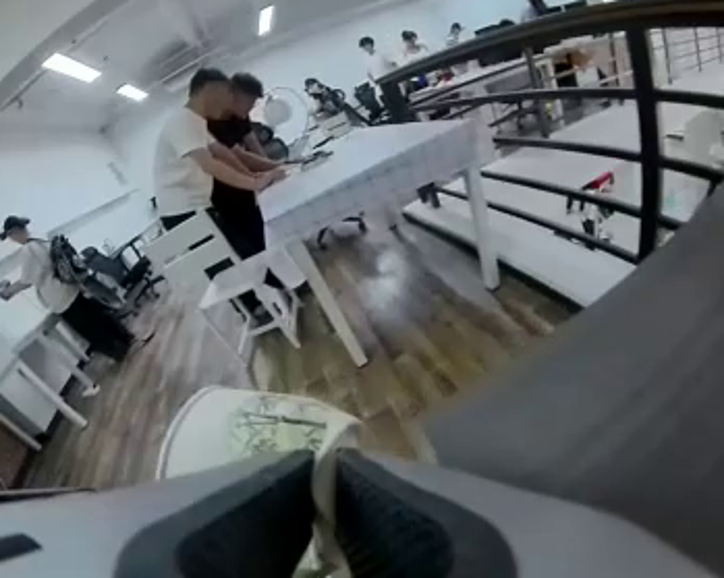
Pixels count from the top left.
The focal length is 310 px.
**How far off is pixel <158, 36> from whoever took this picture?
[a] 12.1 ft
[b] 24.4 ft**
a

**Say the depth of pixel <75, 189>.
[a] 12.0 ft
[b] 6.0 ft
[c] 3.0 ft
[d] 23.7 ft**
a

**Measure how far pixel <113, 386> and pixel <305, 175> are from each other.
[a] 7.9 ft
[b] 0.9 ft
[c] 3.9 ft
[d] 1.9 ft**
a

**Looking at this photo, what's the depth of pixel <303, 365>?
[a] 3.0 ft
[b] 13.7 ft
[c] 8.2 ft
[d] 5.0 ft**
d

